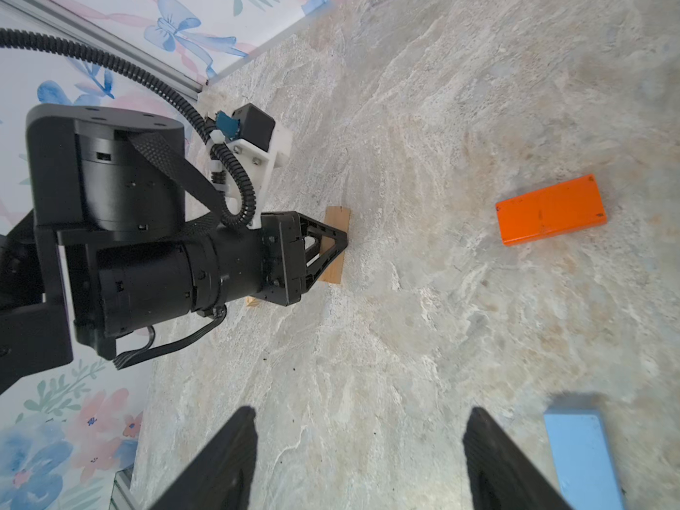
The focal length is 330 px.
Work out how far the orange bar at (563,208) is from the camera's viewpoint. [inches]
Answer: 8.3 inches
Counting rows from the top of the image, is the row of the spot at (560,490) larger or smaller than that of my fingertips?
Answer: Larger
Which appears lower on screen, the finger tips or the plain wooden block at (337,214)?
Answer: The finger tips
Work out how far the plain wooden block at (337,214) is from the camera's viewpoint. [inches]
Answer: 13.9 inches
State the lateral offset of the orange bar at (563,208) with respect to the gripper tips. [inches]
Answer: Right 5.1 inches
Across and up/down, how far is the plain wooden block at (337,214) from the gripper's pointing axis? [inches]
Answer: Left 1.2 inches; down 1.9 inches
